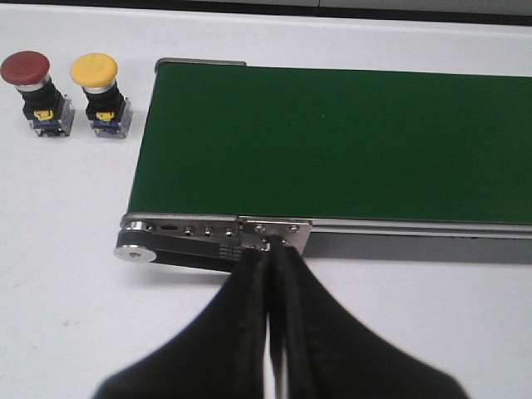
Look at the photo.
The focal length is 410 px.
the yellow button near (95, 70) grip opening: 3.7cm.
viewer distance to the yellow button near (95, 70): 34.6cm.
